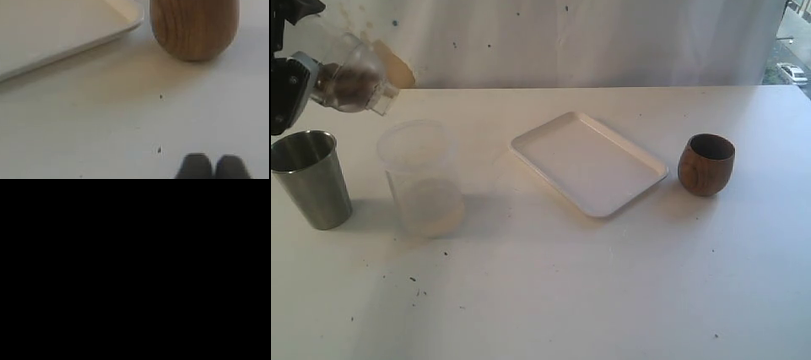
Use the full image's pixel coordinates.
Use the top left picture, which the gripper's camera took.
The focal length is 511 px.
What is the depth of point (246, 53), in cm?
48.1
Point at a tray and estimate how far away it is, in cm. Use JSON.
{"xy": [13, 11], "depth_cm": 52.4}
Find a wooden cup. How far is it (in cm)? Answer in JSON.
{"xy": [195, 3], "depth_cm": 42.0}
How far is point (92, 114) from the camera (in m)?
0.41
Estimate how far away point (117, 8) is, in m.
0.53
